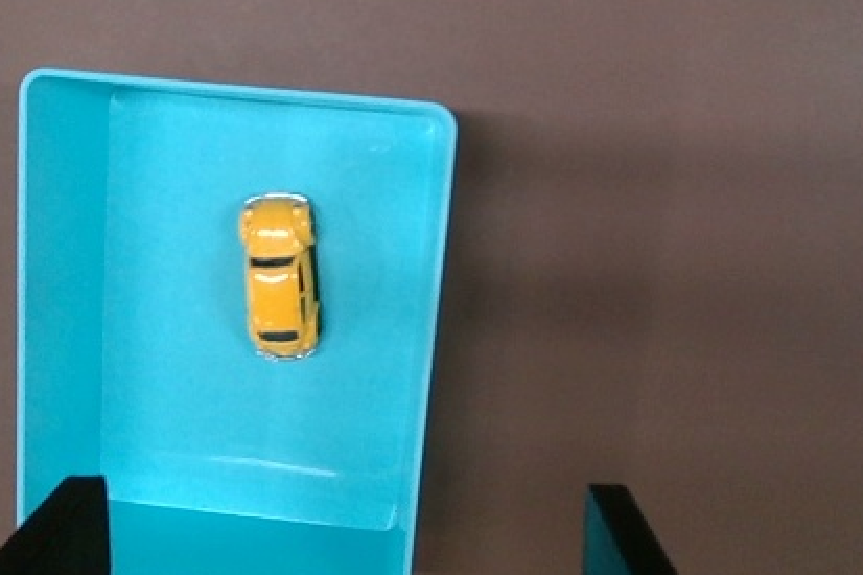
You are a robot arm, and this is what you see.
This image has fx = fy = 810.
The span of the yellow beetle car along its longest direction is 0.11 meters.
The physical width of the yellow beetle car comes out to 0.04 meters.
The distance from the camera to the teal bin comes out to 0.58 meters.
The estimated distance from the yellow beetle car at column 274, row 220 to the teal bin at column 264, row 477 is 0.19 meters.
